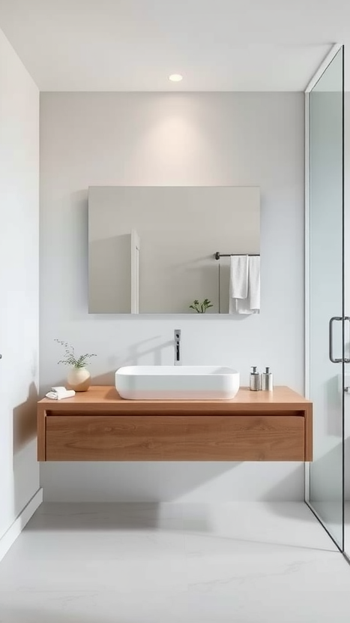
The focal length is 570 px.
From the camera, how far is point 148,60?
306cm

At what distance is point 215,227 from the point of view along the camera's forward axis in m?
3.44

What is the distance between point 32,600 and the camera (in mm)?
2296

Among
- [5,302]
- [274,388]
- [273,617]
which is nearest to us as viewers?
[273,617]

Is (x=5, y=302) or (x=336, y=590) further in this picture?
(x=5, y=302)

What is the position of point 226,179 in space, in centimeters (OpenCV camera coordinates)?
(32, -81, 349)

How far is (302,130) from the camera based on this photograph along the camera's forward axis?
11.5ft

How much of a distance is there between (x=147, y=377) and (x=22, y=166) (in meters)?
1.33

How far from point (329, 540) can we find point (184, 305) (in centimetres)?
152

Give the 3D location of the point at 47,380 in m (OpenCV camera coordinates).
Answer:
(-0.78, 0.42, 3.50)

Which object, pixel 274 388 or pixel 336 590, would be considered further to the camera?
pixel 274 388

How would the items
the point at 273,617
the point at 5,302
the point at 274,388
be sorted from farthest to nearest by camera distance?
the point at 274,388
the point at 5,302
the point at 273,617

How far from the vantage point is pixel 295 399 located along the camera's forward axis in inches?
115

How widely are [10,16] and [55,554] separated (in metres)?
2.50

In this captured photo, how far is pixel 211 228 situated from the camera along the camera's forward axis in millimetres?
3437

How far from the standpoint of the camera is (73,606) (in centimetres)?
225

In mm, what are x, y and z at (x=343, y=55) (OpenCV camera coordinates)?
(795, -1206, 2708)

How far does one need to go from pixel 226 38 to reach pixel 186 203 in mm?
952

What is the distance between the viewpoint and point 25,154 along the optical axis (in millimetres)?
3180

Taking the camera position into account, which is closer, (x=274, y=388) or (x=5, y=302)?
(x=5, y=302)

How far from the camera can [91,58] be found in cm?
304

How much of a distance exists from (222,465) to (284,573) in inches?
39.3

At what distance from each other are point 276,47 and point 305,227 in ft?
3.45
